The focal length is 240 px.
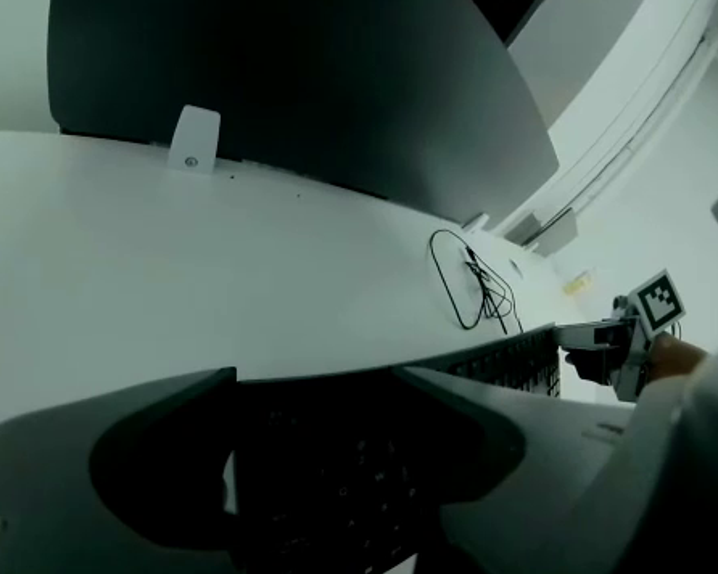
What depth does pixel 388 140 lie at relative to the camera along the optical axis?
24.6cm

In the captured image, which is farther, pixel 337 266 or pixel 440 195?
pixel 440 195

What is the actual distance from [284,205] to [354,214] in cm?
9.6

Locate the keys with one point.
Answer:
[340, 487]

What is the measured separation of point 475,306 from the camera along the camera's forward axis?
351mm

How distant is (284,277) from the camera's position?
6.89 inches

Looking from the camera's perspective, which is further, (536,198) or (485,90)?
(536,198)

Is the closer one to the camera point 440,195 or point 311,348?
point 311,348

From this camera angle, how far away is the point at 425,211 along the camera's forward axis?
0.41 meters

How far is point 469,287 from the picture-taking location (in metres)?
0.37

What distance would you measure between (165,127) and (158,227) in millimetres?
96

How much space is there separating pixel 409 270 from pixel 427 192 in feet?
0.51

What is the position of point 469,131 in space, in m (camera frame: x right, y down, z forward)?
(0.152, -0.198, 0.271)

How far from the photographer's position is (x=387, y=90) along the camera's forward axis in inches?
7.41

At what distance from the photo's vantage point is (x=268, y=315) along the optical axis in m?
0.15

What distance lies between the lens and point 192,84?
117 millimetres

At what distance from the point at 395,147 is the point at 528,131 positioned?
25.0cm

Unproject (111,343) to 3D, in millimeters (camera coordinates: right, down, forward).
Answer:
(-122, 34, 86)
